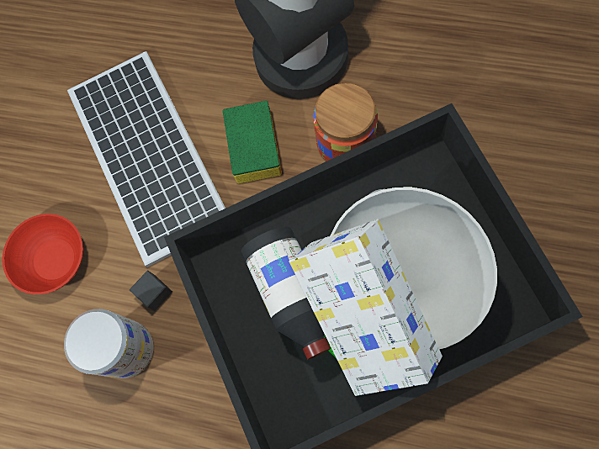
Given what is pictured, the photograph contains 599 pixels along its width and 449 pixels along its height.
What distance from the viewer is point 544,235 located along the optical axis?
0.81m

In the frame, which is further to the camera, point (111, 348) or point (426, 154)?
point (426, 154)

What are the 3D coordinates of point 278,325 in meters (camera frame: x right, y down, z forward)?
(-0.024, 0.115, 0.710)

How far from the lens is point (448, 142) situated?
839 mm

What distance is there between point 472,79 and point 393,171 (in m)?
0.18

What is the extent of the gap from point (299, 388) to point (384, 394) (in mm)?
105

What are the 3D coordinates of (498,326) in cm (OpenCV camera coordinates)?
(24.8, 12.7, 78.1)

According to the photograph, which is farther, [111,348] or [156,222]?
[156,222]

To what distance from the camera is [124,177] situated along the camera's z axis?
86.3cm

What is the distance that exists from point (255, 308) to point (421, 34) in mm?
462

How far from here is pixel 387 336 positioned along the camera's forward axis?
659 mm

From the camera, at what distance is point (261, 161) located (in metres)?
0.83

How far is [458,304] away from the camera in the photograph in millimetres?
722

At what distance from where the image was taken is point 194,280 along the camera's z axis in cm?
78.7

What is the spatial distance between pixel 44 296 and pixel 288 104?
0.43 m

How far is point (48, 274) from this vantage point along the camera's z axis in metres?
0.85

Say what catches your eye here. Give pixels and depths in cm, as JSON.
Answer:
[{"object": "bottle", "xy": [284, 288], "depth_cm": 70.6}, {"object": "keyboard", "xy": [145, 154], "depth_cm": 87.4}, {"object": "jar", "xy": [344, 119], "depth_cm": 77.2}, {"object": "cube", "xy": [151, 290], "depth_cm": 79.6}]
